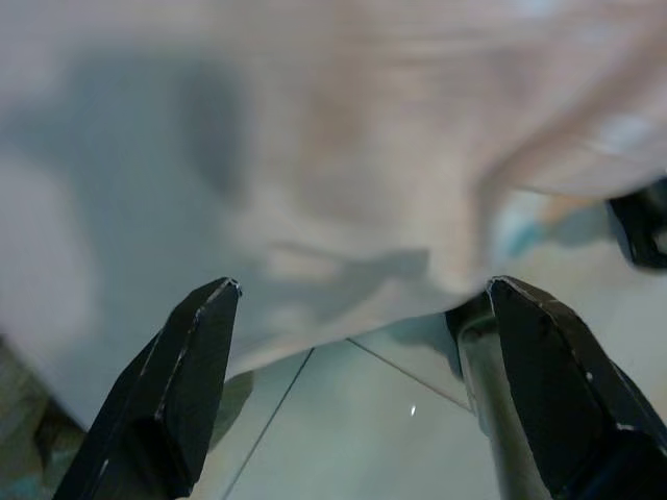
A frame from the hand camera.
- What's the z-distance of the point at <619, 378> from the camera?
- It's roughly 7.2 cm from the lens.
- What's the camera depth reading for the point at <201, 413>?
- I'd estimate 8.3 cm.
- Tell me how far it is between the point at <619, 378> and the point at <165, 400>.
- 7.6 cm
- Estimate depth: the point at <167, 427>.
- Maybe 6.8 cm.
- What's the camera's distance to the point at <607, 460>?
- About 6.8 cm from the camera.
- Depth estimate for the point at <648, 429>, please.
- Around 6.4 cm.
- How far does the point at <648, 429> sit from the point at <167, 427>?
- 7.5 cm or so.
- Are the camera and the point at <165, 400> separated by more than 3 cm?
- Yes.
